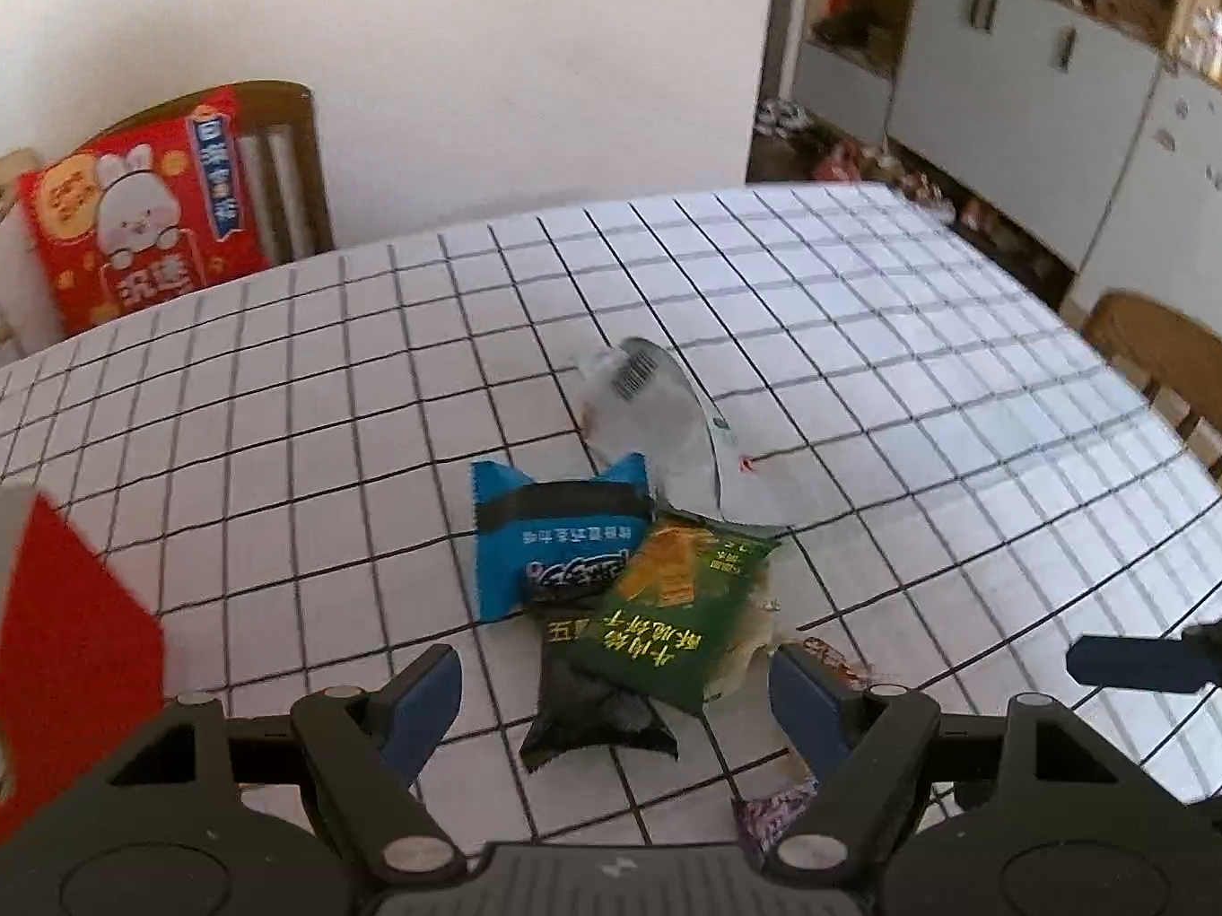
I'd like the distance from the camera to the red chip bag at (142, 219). 68.0 cm
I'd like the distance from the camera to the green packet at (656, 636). 22.1 cm
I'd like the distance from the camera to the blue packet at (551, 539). 25.7 cm
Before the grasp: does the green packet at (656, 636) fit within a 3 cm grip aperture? Nope
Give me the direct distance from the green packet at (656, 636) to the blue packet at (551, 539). 6.0 cm
